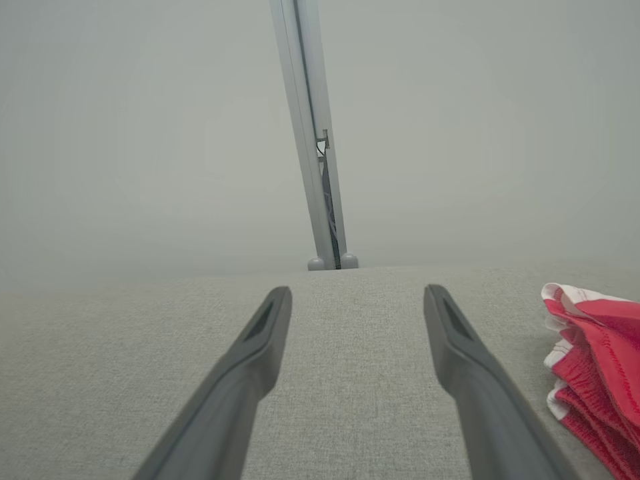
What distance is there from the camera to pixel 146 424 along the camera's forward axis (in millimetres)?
234

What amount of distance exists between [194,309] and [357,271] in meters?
0.197

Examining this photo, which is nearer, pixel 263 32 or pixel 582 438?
pixel 582 438

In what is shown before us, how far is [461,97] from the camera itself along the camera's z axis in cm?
57.2

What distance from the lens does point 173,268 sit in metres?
0.811

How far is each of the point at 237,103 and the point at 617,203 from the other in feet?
2.487

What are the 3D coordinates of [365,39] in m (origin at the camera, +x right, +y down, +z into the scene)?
(0.076, -0.333, 0.564)

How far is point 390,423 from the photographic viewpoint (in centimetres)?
20.3

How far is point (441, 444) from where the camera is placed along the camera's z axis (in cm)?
18.5

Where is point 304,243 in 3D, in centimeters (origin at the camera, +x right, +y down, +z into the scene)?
(-3.5, 0.8, 73.7)

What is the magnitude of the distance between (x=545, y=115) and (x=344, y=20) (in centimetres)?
38.3

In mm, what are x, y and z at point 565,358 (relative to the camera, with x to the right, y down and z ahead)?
(154, 74, 186)

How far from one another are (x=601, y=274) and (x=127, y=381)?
49.4cm

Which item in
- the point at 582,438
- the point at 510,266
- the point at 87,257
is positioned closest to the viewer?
the point at 582,438

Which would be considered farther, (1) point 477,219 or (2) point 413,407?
(1) point 477,219

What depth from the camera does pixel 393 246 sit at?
2.355 feet

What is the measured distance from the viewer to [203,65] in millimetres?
617

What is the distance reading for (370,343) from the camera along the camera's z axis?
277 mm

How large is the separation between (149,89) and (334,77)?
33.9 centimetres

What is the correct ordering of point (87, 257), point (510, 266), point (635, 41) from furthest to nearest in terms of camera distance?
point (87, 257), point (635, 41), point (510, 266)

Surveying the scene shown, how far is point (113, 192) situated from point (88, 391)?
57.8cm

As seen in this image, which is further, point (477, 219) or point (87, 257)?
point (87, 257)

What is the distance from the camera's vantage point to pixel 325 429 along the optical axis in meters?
0.206
